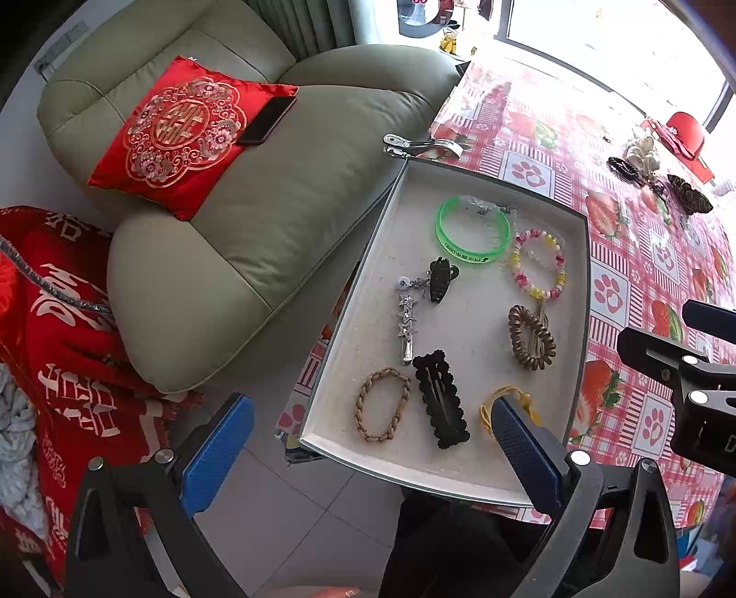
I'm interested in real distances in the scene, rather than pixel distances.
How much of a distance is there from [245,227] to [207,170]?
0.657 ft

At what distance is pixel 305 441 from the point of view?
0.196m

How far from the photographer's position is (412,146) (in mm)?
328

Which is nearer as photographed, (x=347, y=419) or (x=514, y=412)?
(x=514, y=412)

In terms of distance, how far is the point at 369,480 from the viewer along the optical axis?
69.6 centimetres

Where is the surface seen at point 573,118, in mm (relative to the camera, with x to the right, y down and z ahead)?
(377, -363, 328)

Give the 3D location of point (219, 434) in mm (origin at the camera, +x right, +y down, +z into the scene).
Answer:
(-50, 40, 78)

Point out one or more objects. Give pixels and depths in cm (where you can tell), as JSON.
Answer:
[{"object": "red cushion", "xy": [184, 134], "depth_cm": 42.2}, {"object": "brown coil hair tie", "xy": [531, 338]}, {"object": "star clip", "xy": [407, 322], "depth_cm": 24.3}, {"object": "black scalloped clip", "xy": [439, 405], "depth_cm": 21.7}, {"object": "green bangle", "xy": [474, 230]}, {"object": "pink-yellow bead bracelet", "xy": [538, 265]}]

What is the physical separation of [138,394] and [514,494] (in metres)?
0.735

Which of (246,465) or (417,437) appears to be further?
(246,465)

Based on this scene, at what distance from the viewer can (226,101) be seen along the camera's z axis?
1.484ft

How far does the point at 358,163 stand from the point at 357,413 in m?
0.408

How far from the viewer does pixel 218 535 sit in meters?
0.665

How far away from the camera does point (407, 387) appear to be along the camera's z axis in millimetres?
228

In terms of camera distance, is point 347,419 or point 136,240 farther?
point 136,240

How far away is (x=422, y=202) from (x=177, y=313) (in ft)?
1.278

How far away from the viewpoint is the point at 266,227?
42.4 centimetres

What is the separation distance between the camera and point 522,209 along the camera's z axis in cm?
26.3
